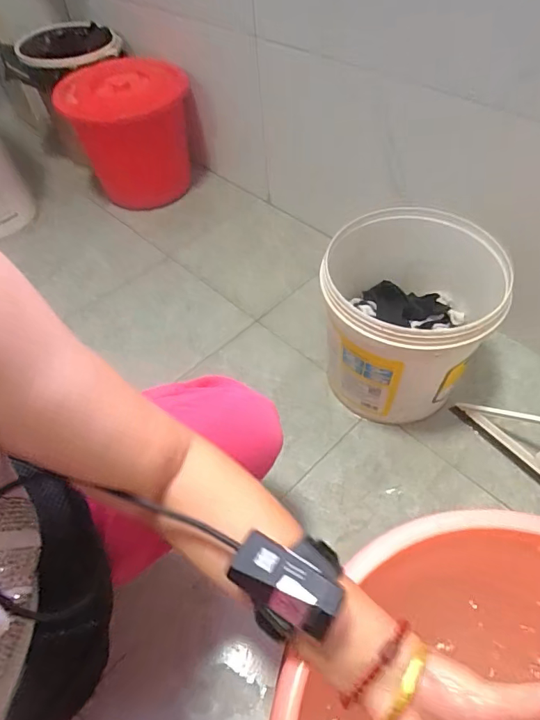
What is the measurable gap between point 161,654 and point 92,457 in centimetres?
45.9

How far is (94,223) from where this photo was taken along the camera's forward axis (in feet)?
3.835

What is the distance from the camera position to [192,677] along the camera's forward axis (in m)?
0.594

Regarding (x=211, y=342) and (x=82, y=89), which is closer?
(x=211, y=342)

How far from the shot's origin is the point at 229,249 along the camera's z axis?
1.114 m

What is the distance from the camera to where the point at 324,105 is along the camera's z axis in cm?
95.5

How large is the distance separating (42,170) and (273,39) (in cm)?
74.0

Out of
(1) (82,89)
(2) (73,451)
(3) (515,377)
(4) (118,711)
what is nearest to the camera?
(2) (73,451)

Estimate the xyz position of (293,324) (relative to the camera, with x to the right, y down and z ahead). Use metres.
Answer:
(0.046, -0.071, 0.929)

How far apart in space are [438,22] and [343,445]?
0.602 m

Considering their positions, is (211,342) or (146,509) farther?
(211,342)

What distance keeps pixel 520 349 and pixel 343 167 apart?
21.07 inches

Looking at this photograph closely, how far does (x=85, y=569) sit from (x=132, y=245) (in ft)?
2.750

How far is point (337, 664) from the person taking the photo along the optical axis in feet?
0.961

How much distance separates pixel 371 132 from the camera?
0.927 m

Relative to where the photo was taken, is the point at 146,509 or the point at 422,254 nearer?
the point at 146,509

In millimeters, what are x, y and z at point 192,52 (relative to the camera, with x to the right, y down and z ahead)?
(-186, -735, 1123)

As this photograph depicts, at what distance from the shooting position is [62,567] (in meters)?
0.469

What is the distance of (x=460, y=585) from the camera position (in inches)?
18.50

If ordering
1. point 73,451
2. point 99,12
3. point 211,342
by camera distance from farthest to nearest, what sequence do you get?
point 99,12, point 211,342, point 73,451

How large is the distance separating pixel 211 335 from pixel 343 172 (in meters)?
0.476

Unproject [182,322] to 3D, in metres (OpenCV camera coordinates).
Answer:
(-0.181, -0.077, 0.973)

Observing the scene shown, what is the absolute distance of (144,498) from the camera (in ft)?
1.012
